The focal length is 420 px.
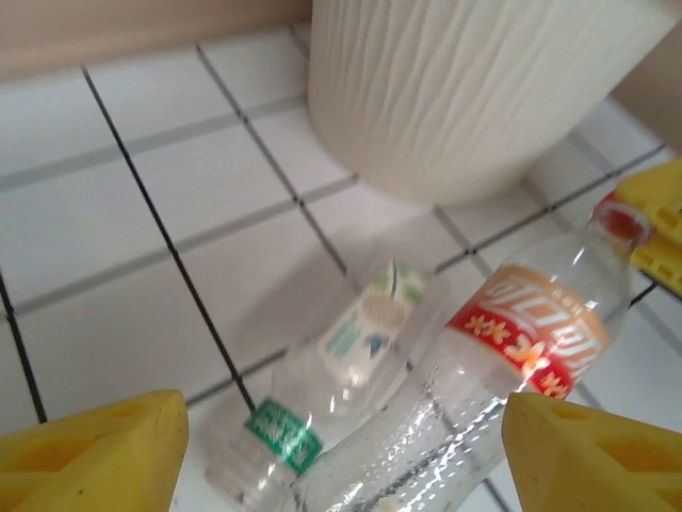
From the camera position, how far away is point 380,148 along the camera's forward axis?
308mm

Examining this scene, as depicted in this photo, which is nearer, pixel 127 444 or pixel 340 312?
pixel 127 444

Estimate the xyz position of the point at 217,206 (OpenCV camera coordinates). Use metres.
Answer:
(-0.090, -0.039, 0.314)

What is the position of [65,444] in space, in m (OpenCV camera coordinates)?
(-0.047, 0.032, 0.071)

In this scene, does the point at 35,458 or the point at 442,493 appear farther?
the point at 442,493

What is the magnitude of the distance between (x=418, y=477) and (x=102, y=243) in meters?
0.244

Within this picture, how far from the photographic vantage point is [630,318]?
0.329 m

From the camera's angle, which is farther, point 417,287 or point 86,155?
point 86,155

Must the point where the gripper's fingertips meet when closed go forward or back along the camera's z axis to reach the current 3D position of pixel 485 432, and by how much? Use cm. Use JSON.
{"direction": "forward", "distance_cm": 8.3}

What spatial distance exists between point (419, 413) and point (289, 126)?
10.63 inches

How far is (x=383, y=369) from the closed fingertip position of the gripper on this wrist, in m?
0.131

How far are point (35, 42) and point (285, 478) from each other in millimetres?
400

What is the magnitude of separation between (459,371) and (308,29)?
395mm

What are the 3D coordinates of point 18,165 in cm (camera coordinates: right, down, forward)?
(-23.2, -6.7, 30.2)

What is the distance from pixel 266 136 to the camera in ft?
1.173

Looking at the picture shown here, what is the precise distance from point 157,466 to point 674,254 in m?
0.257

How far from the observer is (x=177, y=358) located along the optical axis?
0.837 ft

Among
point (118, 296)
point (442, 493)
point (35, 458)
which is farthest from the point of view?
point (118, 296)

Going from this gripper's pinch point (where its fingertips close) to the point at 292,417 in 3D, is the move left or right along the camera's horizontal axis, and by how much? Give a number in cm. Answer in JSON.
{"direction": "left", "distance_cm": 2.4}

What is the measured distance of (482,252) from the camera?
0.336 metres

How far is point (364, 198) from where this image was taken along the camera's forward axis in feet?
1.120

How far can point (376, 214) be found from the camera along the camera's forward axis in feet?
1.102

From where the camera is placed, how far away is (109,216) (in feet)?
0.967

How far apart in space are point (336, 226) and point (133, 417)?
25.5cm

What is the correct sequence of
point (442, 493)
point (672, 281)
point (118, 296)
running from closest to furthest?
point (442, 493), point (672, 281), point (118, 296)

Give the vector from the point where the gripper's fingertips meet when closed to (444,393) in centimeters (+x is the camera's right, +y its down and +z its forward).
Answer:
(4.5, 2.5, 9.1)

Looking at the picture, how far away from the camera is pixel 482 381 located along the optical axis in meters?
0.181
